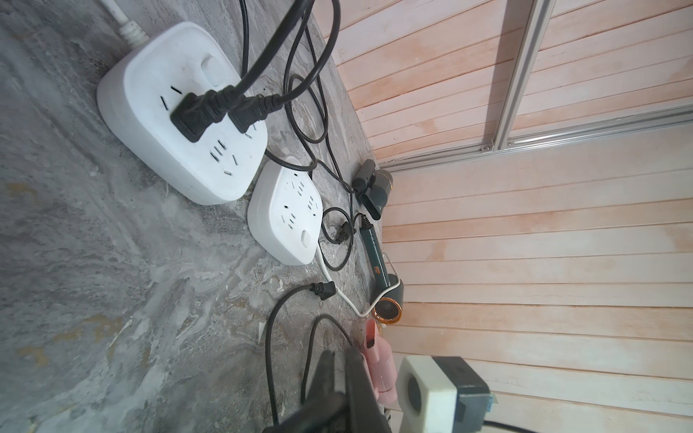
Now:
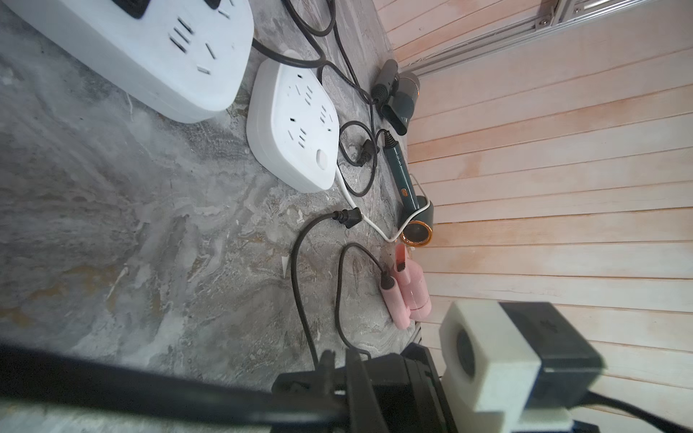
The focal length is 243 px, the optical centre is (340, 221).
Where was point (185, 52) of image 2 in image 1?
[218, 161]
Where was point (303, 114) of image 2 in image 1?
[295, 202]
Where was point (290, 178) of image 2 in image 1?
[276, 252]
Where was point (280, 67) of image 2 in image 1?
[282, 169]
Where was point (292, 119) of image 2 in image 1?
[286, 206]
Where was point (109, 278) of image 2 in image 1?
[116, 328]
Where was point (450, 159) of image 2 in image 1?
[419, 243]
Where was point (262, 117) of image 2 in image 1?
[262, 203]
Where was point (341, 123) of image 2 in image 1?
[325, 209]
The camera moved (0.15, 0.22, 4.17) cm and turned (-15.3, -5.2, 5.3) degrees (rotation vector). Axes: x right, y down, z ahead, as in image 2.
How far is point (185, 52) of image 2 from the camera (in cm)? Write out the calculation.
Same point in image 1: (218, 161)
Lens distortion: small, but non-square pixels can throw off triangulation
Depth by eye ≈ 12.2 cm
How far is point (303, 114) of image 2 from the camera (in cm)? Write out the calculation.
Same point in image 1: (295, 202)
Lens distortion: small, but non-square pixels can throw off triangulation
Depth by eye ≈ 20.8 cm
